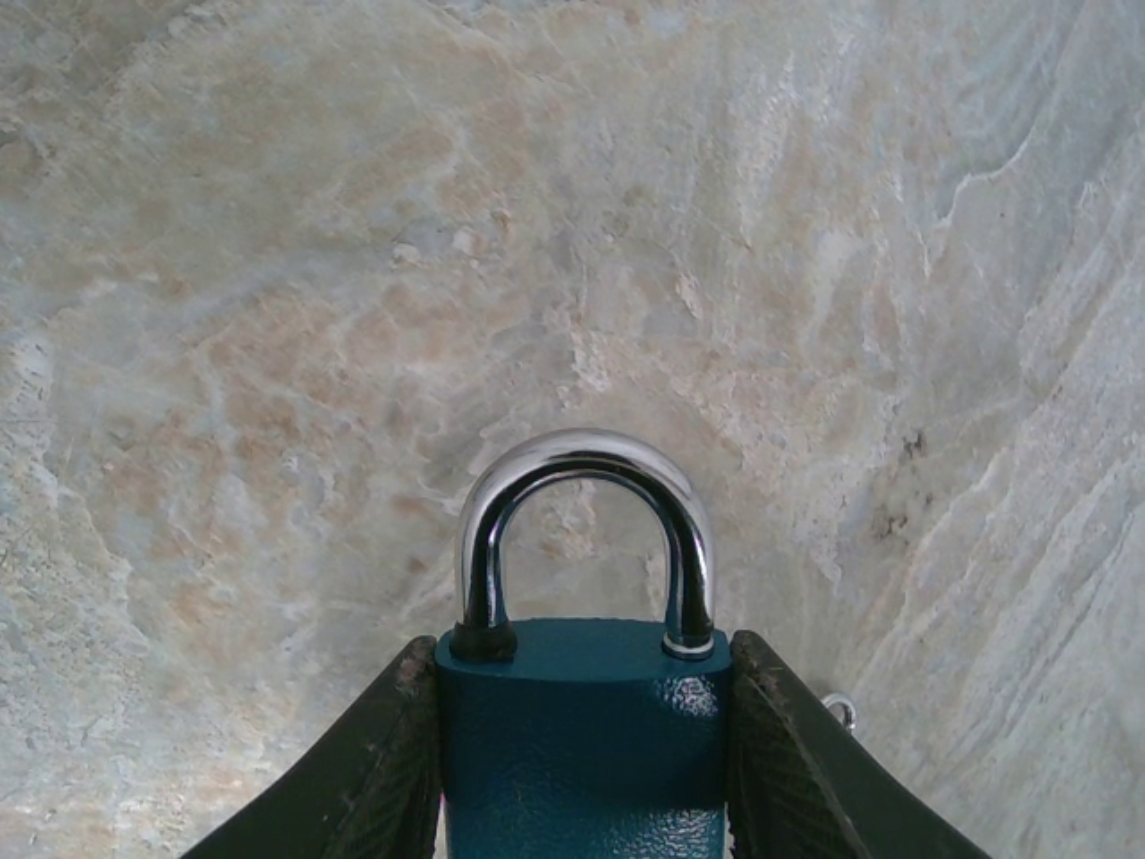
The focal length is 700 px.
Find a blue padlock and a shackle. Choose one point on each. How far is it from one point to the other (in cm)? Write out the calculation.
Blue padlock: pixel (585, 725), depth ≈ 8.1 cm
Shackle: pixel (566, 455), depth ≈ 8.4 cm
Gap across the image ≈ 3.1 cm
Depth gap = 8.4 - 8.1 = 0.3 cm
Total distance = sqrt(gap across the image^2 + depth gap^2) = sqrt(3.1^2 + 0.3^2) = 3.1 cm
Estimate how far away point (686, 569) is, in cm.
8.5
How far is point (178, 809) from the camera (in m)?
0.174
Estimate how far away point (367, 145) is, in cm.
17.5
